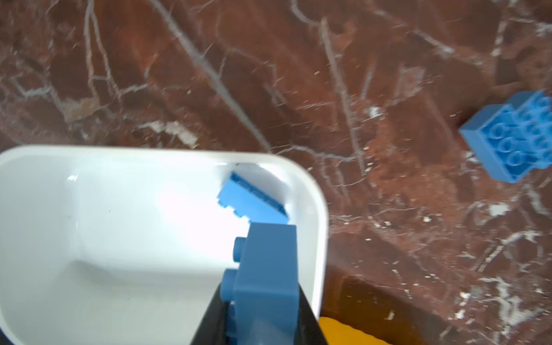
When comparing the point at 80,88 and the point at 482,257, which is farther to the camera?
the point at 482,257

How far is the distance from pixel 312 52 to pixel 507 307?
13.99 inches

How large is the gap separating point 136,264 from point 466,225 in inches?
13.87

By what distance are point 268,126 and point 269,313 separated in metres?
0.165

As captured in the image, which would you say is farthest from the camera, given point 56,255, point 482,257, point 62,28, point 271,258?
point 482,257

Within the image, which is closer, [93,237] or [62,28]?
[62,28]

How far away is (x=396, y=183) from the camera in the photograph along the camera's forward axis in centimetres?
23.8

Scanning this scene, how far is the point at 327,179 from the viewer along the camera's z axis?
22.9cm

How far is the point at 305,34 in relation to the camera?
0.198 m

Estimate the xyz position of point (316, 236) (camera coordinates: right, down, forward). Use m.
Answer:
(0.030, 0.045, 0.173)

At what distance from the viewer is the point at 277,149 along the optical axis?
0.711ft

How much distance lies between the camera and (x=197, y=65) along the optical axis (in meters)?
0.193

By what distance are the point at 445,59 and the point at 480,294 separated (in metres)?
0.251

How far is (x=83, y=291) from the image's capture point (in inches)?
8.43

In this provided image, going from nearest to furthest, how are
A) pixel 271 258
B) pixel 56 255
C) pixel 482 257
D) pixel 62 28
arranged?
pixel 271 258 → pixel 62 28 → pixel 56 255 → pixel 482 257

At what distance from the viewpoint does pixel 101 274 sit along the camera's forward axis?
21.9 centimetres

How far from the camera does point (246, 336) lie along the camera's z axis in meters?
0.071

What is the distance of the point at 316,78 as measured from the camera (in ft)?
0.680

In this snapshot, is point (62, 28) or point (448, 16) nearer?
point (62, 28)

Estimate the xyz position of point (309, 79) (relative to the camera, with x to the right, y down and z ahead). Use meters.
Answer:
(0.030, -0.080, 0.207)

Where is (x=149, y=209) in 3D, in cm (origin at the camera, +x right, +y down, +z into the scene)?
(-12.5, 3.4, 21.1)

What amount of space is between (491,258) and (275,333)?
1.034 ft

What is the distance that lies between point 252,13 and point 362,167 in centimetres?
16.8
